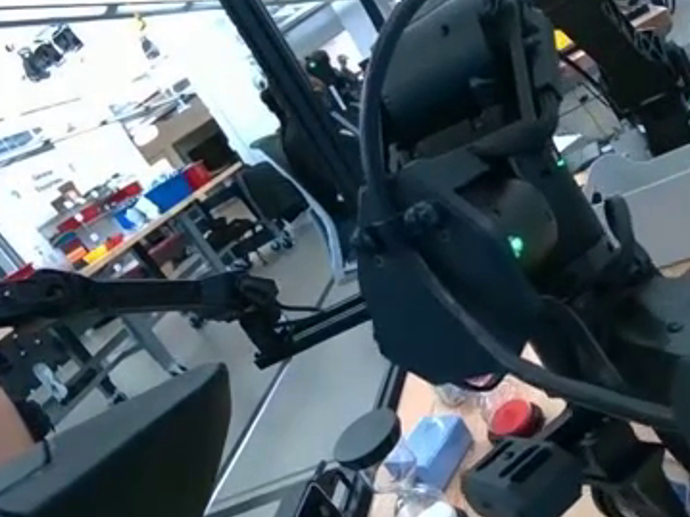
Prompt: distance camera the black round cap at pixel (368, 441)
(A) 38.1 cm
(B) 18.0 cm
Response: A

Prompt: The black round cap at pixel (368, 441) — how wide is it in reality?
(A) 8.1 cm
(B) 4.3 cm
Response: B

